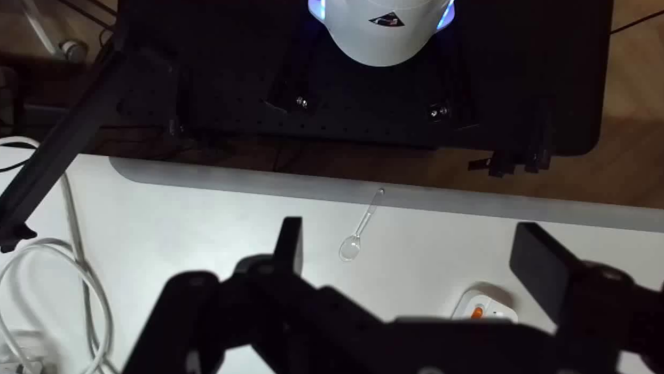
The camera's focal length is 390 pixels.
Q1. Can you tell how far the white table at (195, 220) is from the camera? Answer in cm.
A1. 58.6 centimetres

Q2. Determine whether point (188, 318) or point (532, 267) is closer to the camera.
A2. Point (188, 318)

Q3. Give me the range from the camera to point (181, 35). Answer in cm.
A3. 56.1 centimetres

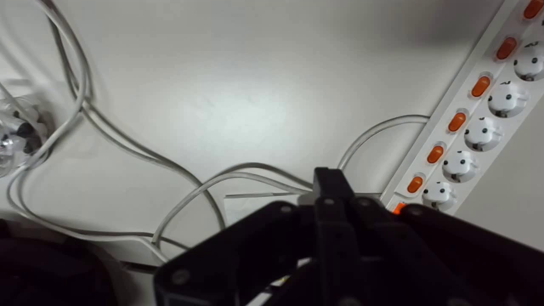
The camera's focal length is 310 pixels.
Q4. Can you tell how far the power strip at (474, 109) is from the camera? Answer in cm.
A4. 33.9 centimetres

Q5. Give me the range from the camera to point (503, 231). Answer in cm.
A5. 42.6 centimetres

